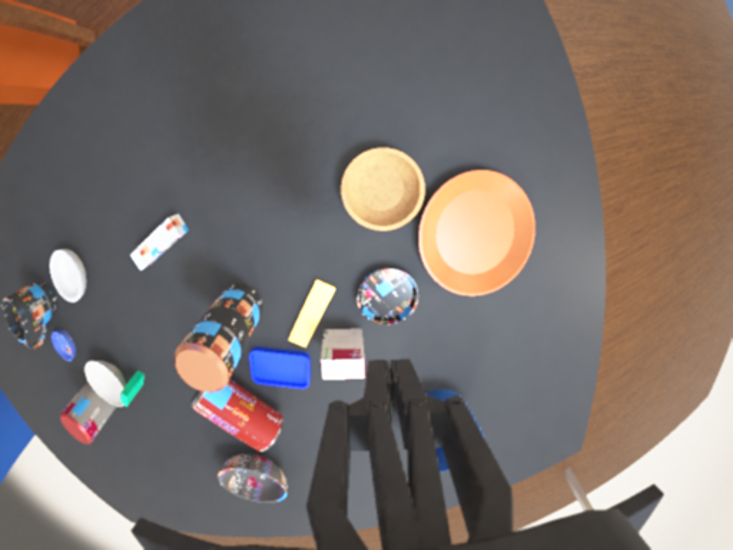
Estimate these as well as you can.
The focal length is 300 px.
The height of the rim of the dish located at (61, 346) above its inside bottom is 1.2 cm.
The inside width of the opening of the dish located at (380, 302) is 6.6 cm.
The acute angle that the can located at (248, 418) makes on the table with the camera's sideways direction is 46 deg.
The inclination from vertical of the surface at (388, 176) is 89 deg.
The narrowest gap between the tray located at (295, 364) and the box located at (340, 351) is 2.6 cm.
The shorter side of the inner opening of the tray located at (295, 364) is 5.1 cm.
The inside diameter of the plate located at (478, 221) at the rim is 13.9 cm.
